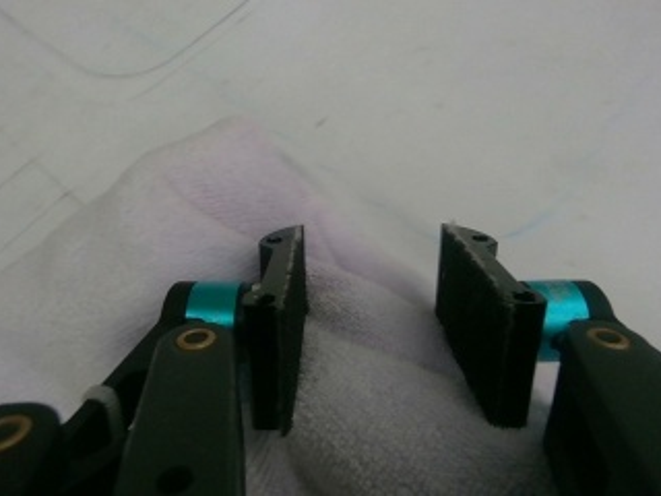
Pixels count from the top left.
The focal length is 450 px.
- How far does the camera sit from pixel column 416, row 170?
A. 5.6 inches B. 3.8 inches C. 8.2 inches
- A
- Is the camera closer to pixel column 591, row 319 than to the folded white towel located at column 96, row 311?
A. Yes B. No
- A
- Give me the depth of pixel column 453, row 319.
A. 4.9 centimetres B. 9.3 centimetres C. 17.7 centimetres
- B
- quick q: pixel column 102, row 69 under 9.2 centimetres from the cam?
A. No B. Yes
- A
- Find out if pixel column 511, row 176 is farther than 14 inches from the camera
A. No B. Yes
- A
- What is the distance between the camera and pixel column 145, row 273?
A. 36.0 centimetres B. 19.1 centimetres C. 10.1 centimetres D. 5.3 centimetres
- C
